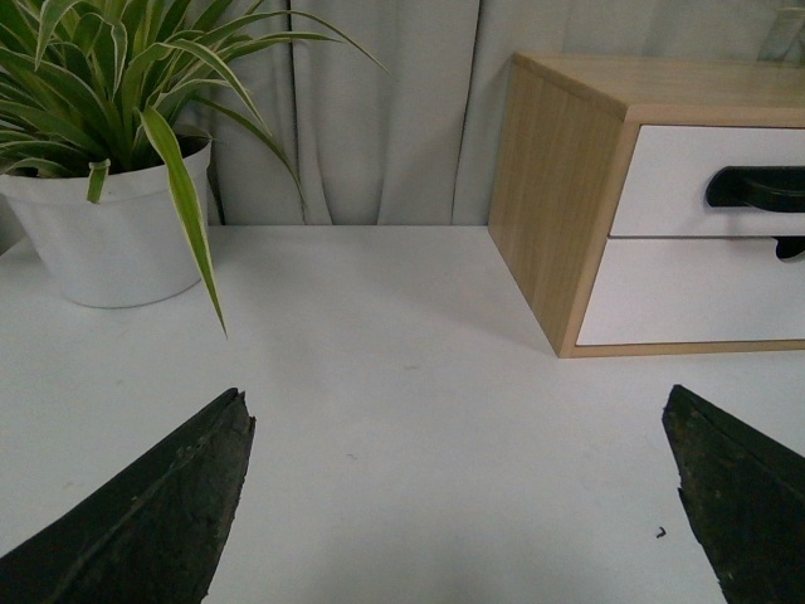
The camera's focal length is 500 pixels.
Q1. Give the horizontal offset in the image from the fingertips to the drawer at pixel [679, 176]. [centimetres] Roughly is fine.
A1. Maybe 18 centimetres right.

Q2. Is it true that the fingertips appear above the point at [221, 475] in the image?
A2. Yes.

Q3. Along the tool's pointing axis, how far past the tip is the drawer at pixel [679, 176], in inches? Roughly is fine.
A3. 10 inches or so.

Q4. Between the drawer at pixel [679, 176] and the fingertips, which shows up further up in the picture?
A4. In the picture, the drawer at pixel [679, 176] appears further up.

